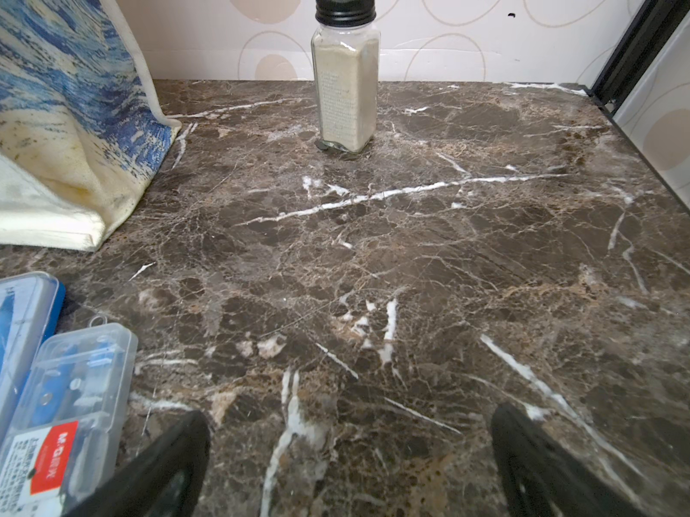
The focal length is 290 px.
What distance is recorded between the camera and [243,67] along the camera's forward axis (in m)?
0.39

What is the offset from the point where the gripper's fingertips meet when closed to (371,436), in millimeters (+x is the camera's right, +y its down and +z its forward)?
(11, 32, 47)

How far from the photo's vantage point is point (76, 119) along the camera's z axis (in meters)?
0.20

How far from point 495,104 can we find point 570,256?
7.60 inches

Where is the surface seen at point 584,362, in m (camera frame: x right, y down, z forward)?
(0.133, 0.054, 0.159)

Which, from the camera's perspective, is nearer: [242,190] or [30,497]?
[30,497]

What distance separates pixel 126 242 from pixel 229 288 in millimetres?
93

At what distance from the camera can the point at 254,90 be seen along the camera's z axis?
13.38 inches

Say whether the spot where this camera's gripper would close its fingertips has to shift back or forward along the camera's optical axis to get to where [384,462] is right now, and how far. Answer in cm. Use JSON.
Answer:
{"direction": "forward", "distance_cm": 4.1}

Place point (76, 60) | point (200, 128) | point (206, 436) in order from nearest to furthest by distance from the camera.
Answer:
point (206, 436)
point (76, 60)
point (200, 128)

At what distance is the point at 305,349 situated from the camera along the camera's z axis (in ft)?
0.55

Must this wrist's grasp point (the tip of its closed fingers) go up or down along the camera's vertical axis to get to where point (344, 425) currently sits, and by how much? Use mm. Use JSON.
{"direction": "down", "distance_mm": 28}

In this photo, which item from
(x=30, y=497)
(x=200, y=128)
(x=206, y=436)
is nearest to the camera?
(x=206, y=436)

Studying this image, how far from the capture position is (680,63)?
296mm

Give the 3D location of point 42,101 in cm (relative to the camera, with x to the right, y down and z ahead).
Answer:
(-18.6, -9.0, 17.9)

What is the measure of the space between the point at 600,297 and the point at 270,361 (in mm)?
206

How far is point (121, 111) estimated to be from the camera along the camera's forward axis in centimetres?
24.0

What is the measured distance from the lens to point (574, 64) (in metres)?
0.36

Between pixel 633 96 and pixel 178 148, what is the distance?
52.3 centimetres

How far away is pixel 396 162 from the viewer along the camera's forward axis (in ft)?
0.85

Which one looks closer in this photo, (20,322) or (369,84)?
(20,322)

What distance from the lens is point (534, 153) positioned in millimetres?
263

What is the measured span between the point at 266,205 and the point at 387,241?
0.10 metres

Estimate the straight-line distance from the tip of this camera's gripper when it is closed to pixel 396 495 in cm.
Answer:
6.3

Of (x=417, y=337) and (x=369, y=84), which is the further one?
(x=369, y=84)

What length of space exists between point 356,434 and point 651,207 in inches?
10.78

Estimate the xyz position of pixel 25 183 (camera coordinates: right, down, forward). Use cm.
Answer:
(-19.2, -4.2, 17.6)
